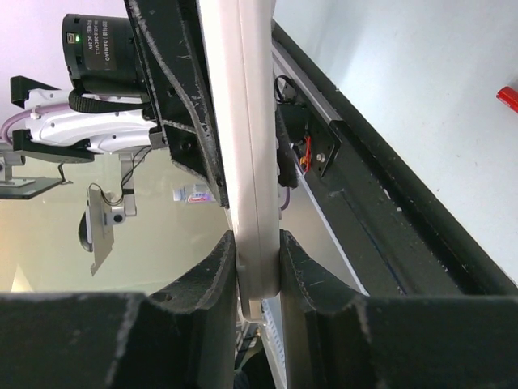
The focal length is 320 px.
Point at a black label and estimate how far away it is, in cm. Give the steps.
Pixel: (98, 40)
Edges: (96, 19), (100, 69)
Apparent span = √((100 − 96)² + (69 − 19)²) = 50 px
True span ≈ 3.4 cm
Depth = focal length × true span ÷ apparent span = 320 × 3.4 ÷ 50 = 21.8 cm
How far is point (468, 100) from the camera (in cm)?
26.9
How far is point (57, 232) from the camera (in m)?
1.46
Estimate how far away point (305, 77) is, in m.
0.53
